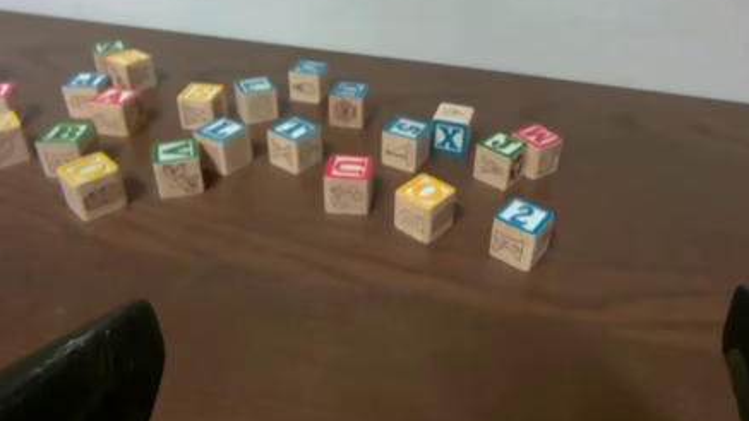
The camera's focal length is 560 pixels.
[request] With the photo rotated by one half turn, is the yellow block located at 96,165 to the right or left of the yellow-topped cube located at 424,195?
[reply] right
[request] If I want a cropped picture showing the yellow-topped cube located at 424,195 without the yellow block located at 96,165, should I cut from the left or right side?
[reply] left
